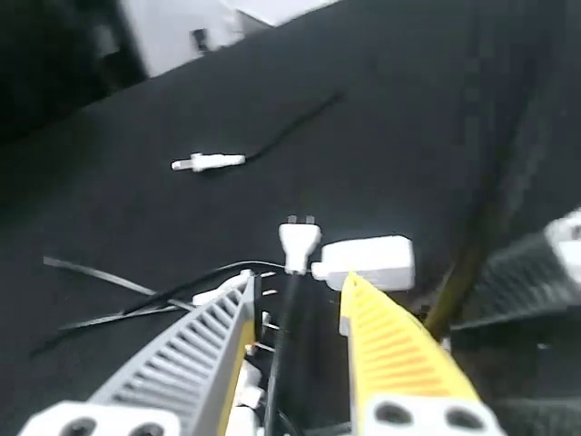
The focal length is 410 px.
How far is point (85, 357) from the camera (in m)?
0.25
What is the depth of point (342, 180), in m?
0.32
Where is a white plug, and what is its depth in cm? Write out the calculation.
Pixel: (300, 238)
Endpoints: (300, 223), (300, 274)
Size in pixels = 274 - 223 = 51 px
Real size ≈ 3.5 cm
Distance = focal length · real size / size in pixels = 410 · 3.5 / 51 = 28.1 cm
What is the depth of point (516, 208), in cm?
28.4
